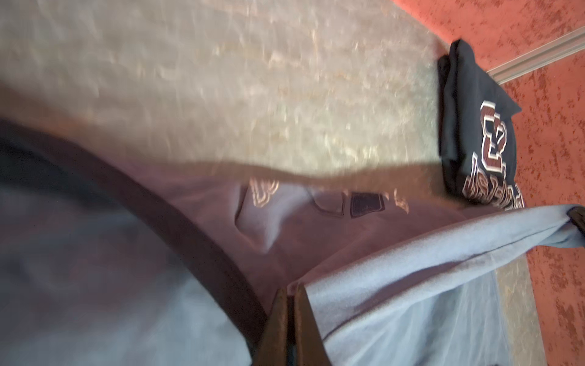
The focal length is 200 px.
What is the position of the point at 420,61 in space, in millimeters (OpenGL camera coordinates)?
(213, 183, -334)

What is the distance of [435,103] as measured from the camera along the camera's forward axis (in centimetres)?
33.9

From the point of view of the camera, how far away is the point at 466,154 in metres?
0.305

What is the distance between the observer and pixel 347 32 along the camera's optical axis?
0.249m

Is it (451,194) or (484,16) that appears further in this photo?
(484,16)

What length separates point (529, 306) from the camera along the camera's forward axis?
420 millimetres

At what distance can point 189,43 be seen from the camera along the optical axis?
0.153 m

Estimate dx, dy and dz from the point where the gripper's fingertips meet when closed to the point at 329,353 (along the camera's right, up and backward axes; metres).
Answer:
(0.028, -0.067, -0.053)

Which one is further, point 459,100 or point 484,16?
point 484,16

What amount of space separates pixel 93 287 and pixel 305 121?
0.596ft

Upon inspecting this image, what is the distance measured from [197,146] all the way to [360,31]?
252 mm

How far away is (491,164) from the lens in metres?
0.340

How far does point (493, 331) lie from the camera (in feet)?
1.051

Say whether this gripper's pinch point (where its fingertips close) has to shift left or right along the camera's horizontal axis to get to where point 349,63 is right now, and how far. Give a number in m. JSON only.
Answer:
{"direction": "right", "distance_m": 0.070}

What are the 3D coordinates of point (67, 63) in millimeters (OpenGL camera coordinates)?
(-128, 63, -117)

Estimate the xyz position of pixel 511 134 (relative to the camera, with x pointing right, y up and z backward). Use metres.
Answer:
(0.455, 0.090, -0.419)

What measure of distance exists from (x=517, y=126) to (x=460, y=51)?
375 millimetres

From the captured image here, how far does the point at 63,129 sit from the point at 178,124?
2.22 inches

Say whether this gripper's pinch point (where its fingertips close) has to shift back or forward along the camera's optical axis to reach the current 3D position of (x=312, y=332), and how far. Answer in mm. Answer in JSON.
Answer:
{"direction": "back", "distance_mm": 28}

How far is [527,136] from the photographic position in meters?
0.510

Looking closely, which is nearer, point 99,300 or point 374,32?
point 99,300

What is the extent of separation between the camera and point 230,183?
151 millimetres

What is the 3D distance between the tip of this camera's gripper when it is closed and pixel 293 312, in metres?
0.014

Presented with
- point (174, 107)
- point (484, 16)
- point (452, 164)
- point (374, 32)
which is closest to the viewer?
point (174, 107)

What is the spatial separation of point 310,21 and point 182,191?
0.211 meters

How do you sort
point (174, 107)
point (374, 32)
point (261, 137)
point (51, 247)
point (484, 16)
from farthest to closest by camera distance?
point (484, 16)
point (374, 32)
point (261, 137)
point (174, 107)
point (51, 247)

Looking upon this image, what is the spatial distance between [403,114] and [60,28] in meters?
0.335
